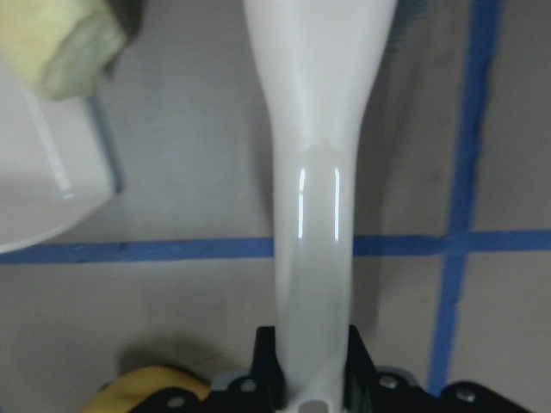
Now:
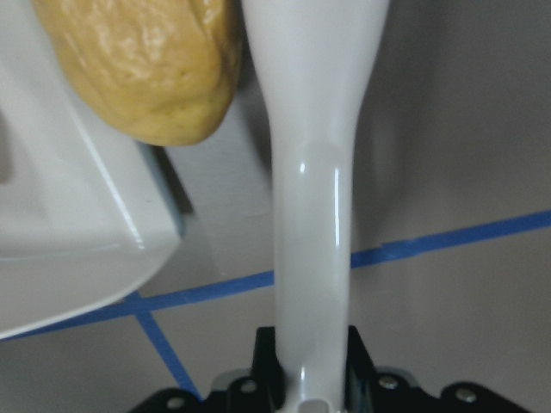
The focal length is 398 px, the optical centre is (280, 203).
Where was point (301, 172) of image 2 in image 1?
moved
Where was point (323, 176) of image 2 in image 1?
moved
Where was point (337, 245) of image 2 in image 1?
moved
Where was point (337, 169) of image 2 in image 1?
moved
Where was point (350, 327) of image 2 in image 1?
on the gripper
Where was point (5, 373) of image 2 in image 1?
out of view
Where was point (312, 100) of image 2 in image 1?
moved
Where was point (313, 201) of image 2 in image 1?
moved
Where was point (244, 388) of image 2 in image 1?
on the gripper
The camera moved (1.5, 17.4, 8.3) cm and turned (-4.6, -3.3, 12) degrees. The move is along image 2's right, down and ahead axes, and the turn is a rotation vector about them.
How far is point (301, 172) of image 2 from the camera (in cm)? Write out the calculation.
Match in image 1: it moved, so can't triangulate
Depth by eye ≈ 11.5 cm
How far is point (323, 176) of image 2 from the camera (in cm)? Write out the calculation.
Match in image 1: it moved, so can't triangulate
Depth by eye ≈ 11.5 cm
